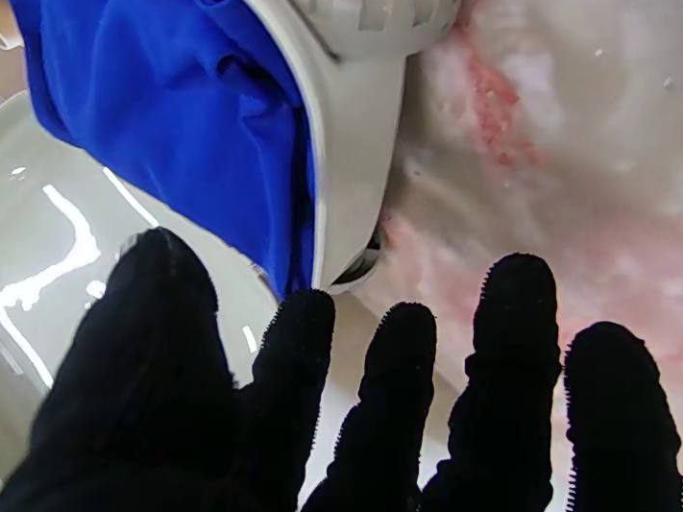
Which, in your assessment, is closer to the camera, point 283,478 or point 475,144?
point 283,478

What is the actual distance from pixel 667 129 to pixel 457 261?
0.452ft

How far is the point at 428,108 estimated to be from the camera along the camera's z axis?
23.1 cm

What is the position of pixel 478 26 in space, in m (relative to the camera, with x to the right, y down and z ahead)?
(0.046, -0.077, 0.185)

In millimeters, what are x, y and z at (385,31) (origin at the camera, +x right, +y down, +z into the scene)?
(12, -66, 159)

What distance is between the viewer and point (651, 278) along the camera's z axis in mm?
201

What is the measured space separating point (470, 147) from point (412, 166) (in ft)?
0.146

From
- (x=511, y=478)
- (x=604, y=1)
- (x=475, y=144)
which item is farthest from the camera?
(x=475, y=144)

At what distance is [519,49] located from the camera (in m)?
0.179

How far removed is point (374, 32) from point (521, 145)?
7.8 cm

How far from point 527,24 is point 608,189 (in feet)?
0.205

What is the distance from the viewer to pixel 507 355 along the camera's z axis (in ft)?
0.388

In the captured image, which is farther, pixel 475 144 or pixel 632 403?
pixel 475 144

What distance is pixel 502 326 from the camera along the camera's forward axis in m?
0.122

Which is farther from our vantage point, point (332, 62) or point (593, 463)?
point (332, 62)

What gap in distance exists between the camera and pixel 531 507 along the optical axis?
10.2 centimetres

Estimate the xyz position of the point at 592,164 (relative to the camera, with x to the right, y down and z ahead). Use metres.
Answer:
(0.085, -0.031, 0.188)

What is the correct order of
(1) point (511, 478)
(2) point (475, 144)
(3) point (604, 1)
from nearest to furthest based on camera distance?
(1) point (511, 478), (3) point (604, 1), (2) point (475, 144)

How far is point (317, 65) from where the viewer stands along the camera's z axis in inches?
6.42

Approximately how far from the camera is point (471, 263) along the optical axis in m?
0.282

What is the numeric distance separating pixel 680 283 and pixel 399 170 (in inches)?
5.28

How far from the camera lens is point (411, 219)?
298 mm

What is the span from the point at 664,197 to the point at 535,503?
11.9 cm
